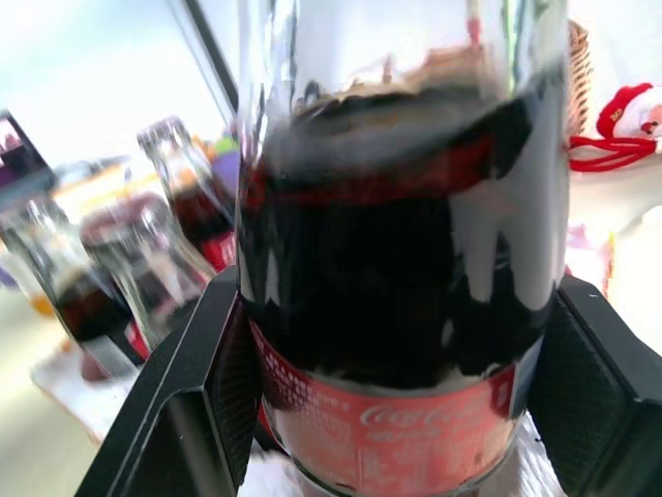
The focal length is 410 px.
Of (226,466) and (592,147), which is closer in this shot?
(226,466)

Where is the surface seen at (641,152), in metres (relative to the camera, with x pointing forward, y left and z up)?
(0.358, -0.278, 0.083)

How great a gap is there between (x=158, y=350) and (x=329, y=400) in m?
0.027

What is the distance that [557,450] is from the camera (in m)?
0.069

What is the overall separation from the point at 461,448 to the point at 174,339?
1.88 inches

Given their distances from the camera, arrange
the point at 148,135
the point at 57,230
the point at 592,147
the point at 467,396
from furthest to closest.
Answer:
the point at 592,147, the point at 148,135, the point at 57,230, the point at 467,396

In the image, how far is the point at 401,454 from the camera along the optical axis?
62mm

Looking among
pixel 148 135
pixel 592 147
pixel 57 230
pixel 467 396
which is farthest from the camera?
pixel 592 147

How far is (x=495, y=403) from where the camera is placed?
61 millimetres

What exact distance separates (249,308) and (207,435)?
20mm

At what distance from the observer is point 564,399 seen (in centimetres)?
6.7

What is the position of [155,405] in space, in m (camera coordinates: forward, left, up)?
(0.055, 0.023, -0.022)

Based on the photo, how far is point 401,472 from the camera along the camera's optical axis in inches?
2.51

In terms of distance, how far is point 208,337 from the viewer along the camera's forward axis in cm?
6.4

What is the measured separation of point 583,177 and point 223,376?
39.1 cm

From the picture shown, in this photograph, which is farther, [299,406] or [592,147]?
[592,147]

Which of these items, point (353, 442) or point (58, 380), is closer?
point (353, 442)

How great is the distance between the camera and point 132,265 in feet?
0.424

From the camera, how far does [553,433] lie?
70 millimetres

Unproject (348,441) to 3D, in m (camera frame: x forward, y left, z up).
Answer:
(0.063, -0.003, -0.030)

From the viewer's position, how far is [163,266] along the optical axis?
132mm

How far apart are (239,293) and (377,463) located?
0.035 meters

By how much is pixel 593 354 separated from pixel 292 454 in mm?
53
